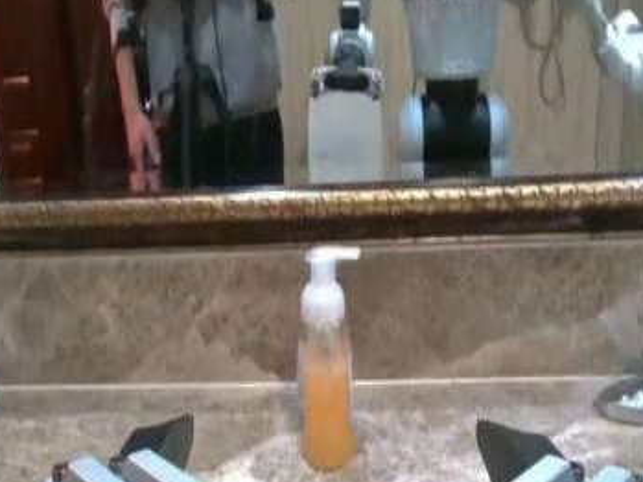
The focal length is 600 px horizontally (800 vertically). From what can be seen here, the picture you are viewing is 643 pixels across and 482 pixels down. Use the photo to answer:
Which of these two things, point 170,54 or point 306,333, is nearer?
point 306,333

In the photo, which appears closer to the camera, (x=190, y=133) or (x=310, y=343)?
(x=310, y=343)

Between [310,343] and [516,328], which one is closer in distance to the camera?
[310,343]

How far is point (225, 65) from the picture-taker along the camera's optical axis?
1417 mm

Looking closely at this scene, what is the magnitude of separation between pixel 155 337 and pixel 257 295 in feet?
0.359

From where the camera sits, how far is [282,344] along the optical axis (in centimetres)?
59.9

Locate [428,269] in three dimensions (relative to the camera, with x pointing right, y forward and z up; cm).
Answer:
(10.2, 58.6, -2.0)

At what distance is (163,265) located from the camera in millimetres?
587

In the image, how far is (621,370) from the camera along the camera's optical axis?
603 mm

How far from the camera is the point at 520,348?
0.600 metres

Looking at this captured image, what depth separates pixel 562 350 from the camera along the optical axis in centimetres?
59.9

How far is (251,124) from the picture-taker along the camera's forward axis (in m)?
1.473

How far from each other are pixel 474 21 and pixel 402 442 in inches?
37.70

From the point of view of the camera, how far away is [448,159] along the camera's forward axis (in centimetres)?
132.8

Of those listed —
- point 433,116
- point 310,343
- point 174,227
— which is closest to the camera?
point 310,343

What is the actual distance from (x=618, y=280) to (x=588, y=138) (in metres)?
2.148

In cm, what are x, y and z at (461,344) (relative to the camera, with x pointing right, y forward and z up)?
(13.7, 60.0, -7.7)

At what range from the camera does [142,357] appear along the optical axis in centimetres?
60.7

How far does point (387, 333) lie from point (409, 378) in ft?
0.137

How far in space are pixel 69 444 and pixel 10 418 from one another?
80 mm

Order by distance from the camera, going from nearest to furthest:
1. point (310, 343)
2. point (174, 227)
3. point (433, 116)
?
point (310, 343)
point (174, 227)
point (433, 116)

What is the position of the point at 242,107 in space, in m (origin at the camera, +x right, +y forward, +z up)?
(-0.193, 1.454, 0.243)

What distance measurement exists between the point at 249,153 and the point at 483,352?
969mm
